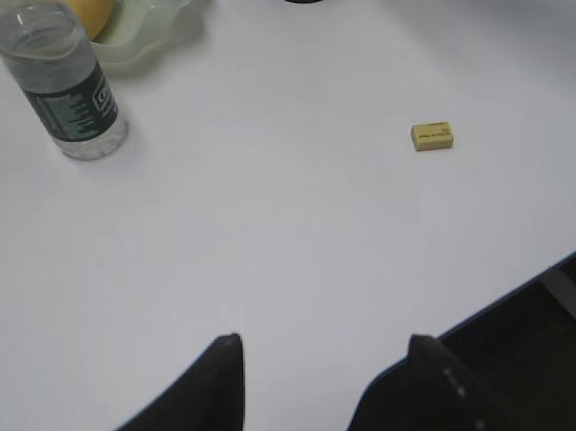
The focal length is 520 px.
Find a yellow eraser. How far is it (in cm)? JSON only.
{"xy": [434, 136], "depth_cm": 44.0}
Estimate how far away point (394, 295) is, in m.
0.37
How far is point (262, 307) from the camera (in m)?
0.36
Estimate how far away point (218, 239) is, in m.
0.40
